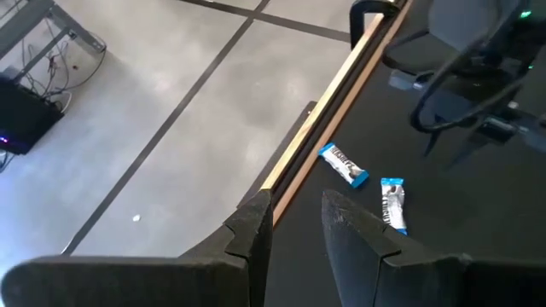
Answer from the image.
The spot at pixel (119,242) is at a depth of 1.60 m.
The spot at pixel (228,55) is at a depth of 2.00 m.
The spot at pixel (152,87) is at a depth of 2.11 m.
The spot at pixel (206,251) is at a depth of 0.06 m.
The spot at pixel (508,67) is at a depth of 0.25 m.
